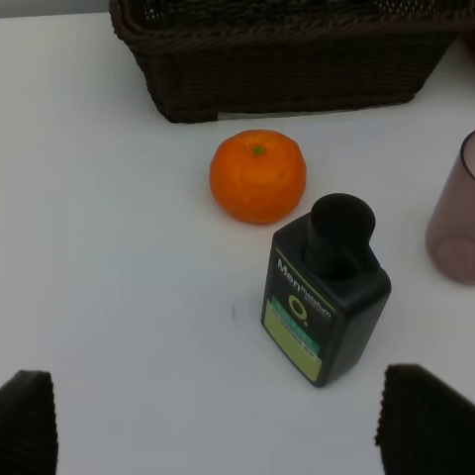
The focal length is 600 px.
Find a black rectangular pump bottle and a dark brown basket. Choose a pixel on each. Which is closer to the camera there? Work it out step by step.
Black rectangular pump bottle: pixel (328, 286), depth: about 31.5 cm
Dark brown basket: pixel (211, 56), depth: about 46.9 cm
Depths: 31.5 < 46.9
Closer: black rectangular pump bottle
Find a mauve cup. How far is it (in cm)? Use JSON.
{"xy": [468, 235], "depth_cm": 39.1}
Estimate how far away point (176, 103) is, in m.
0.514
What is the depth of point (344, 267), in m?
0.309
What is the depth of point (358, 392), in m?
0.385
